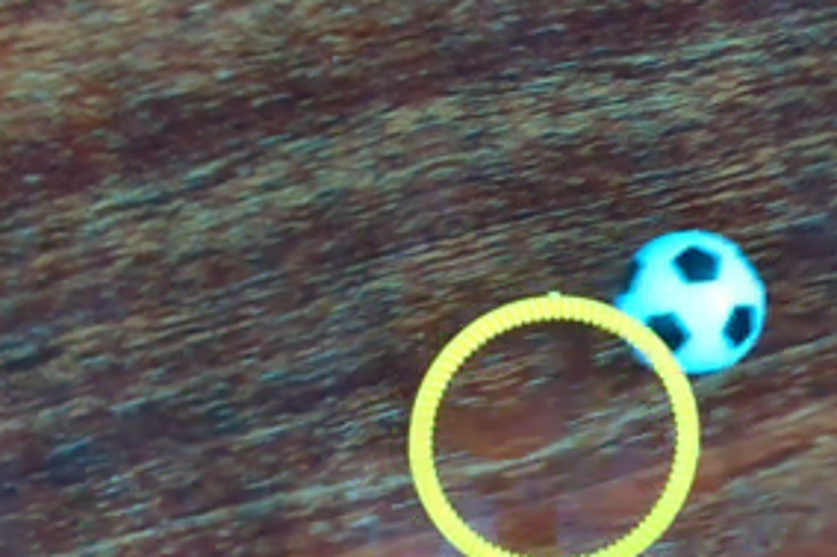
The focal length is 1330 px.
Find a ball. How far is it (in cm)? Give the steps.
Location: (697, 299)
Edge pixels: (644, 245), (751, 346)
Apparent size = √((751 − 644)² + (346 − 245)²) = 147 px
Actual size ≈ 3.6 cm
Distance = focal length × actual size ÷ apparent size = 1330 × 3.6 ÷ 147 = 32.6 cm
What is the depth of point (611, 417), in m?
0.320
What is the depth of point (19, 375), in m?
0.307
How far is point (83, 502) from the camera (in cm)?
31.0
